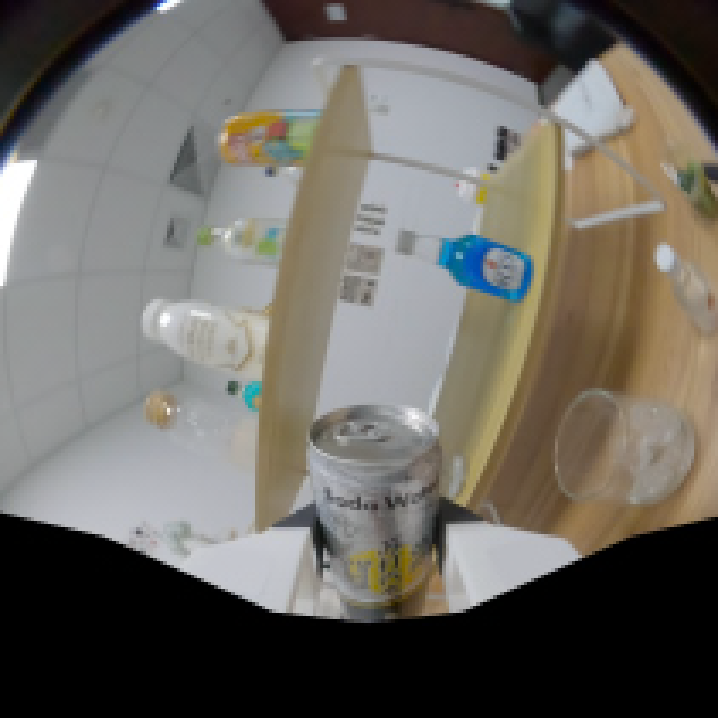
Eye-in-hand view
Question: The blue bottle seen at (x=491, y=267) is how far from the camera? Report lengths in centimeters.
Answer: 18.0 cm

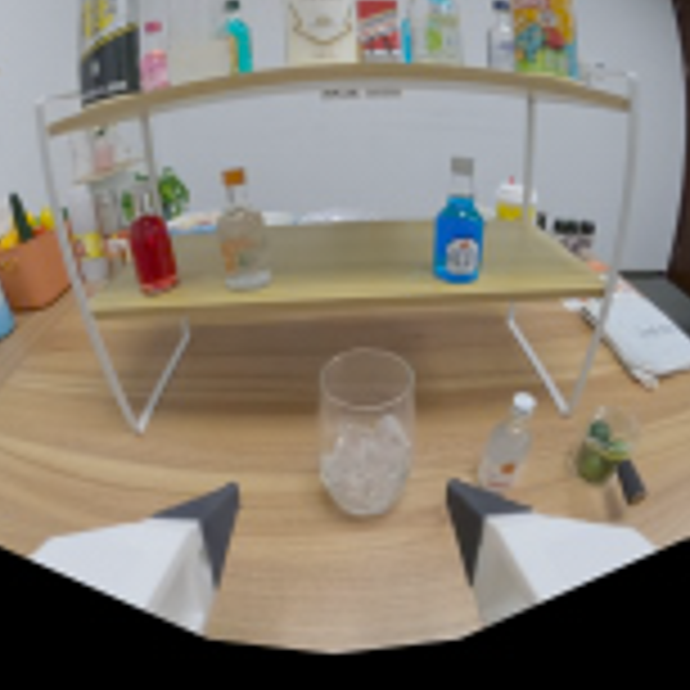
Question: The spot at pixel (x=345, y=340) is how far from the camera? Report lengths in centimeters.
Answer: 53.6 cm

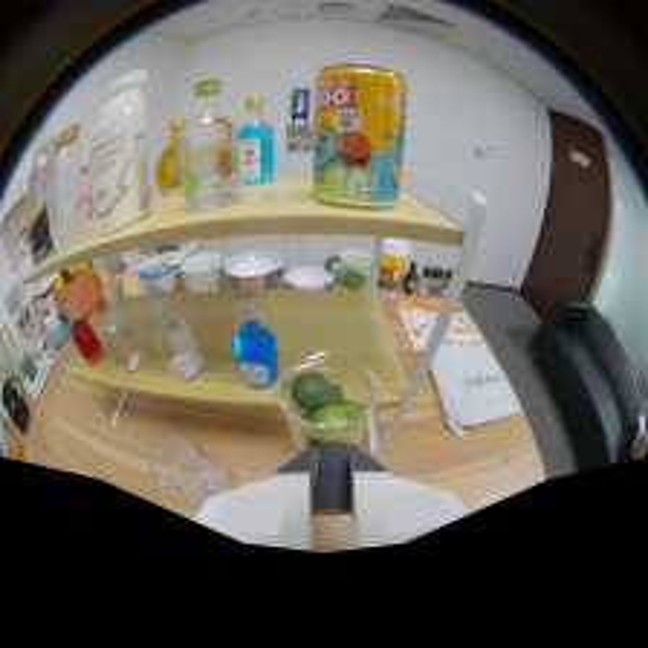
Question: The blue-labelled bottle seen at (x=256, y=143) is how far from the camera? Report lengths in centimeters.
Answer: 17.8 cm

